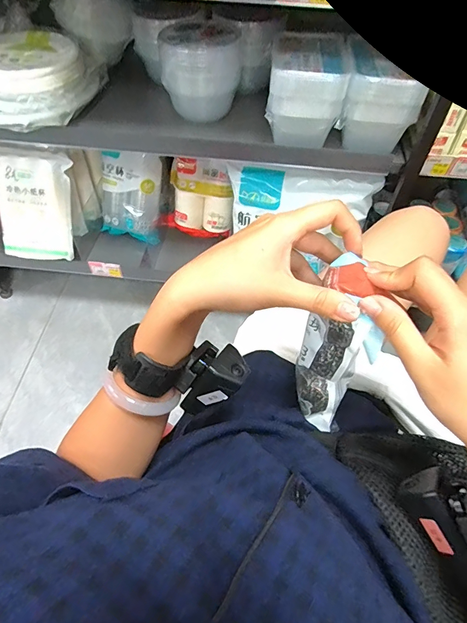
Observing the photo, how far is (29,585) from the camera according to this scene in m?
0.137

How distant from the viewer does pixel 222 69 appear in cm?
62.2

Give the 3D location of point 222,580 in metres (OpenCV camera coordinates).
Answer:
(-0.005, 0.116, 0.165)

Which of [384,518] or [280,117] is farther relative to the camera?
[280,117]

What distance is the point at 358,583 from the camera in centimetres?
18.4

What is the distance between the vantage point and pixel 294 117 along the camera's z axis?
0.604 metres

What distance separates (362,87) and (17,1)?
68.7 centimetres

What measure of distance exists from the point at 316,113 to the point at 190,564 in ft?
2.031

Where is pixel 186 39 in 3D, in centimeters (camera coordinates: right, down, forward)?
(-7.6, -44.3, 62.3)

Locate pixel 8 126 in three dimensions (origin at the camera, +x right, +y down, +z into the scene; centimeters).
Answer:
(-36.5, -30.0, 62.1)

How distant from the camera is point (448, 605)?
25.4 centimetres

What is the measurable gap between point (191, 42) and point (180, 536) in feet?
2.288

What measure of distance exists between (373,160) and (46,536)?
0.693 m

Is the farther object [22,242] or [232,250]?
[22,242]

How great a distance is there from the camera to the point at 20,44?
2.197 feet

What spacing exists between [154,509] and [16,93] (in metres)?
0.695

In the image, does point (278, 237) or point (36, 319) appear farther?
point (36, 319)

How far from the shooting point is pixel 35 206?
0.807 meters

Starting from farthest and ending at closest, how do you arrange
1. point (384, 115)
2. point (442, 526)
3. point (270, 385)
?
point (384, 115) > point (270, 385) > point (442, 526)

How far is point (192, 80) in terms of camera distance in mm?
640

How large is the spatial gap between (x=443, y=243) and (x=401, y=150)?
0.178m

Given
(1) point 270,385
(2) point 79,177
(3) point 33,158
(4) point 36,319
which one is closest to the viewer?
(1) point 270,385

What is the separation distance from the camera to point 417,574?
0.257m
